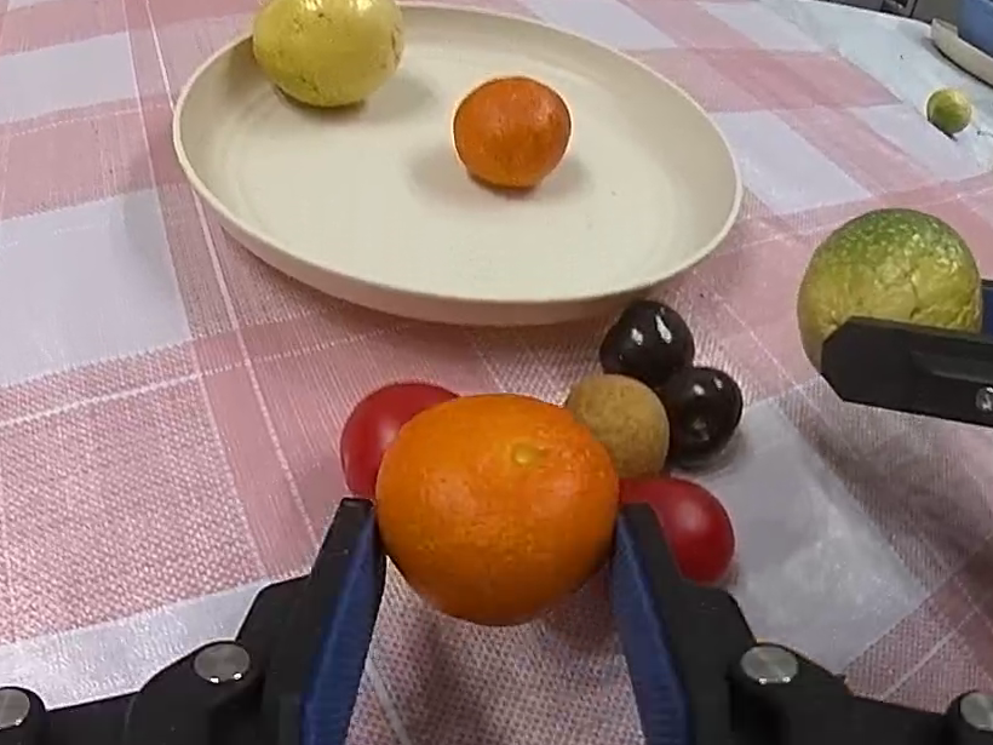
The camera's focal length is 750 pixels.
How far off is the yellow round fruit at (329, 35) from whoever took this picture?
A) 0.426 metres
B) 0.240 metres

B) 0.240 metres

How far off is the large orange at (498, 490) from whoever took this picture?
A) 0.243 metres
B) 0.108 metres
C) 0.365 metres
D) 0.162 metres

B) 0.108 metres

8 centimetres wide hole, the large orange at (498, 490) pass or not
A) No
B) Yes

B) Yes

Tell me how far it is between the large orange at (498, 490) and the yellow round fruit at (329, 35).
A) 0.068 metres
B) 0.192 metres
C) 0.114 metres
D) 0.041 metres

B) 0.192 metres

